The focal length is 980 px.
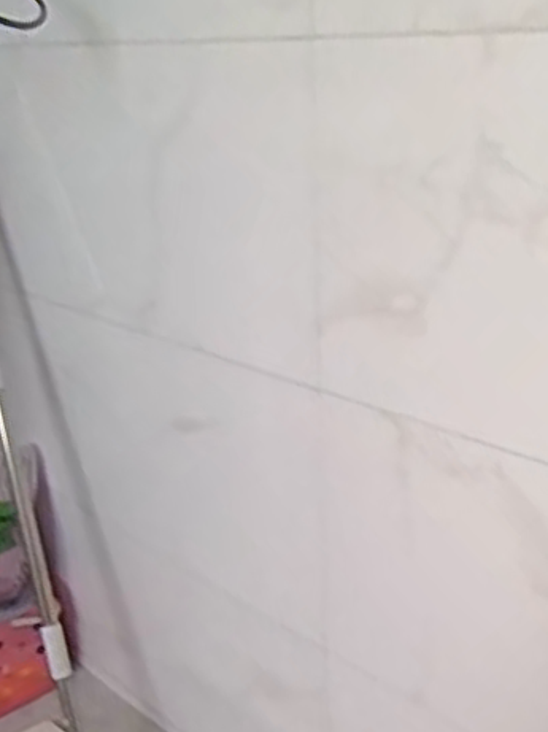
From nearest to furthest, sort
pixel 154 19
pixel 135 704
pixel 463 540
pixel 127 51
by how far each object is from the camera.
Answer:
pixel 463 540 < pixel 127 51 < pixel 154 19 < pixel 135 704

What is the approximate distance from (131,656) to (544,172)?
0.942 m

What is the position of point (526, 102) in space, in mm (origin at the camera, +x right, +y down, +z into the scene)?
(171, -176, 703)

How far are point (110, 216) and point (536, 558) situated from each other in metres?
0.621

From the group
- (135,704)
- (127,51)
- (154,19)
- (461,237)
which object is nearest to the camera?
(461,237)

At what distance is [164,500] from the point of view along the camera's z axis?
1152 mm

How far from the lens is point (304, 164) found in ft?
2.899

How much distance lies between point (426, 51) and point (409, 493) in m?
0.355

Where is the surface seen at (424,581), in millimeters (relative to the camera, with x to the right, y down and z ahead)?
(141, 201, 896)

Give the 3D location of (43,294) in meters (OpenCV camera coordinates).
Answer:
(-0.277, -0.083, 1.191)

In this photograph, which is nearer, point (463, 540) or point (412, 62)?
point (412, 62)

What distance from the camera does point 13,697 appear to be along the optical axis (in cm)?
133.3

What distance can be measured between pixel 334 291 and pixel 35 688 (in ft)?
2.695

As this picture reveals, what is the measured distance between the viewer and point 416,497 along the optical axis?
85.8cm

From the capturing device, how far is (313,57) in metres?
0.832

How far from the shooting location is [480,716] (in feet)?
2.878

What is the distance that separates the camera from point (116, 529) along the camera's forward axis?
1.257 metres

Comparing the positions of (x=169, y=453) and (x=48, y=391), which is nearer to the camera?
(x=169, y=453)

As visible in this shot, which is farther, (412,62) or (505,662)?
(505,662)

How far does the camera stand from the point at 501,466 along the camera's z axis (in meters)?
0.773

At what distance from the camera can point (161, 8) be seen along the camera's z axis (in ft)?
4.039

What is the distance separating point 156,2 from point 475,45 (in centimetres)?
60.6

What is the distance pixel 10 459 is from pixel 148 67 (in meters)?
0.521
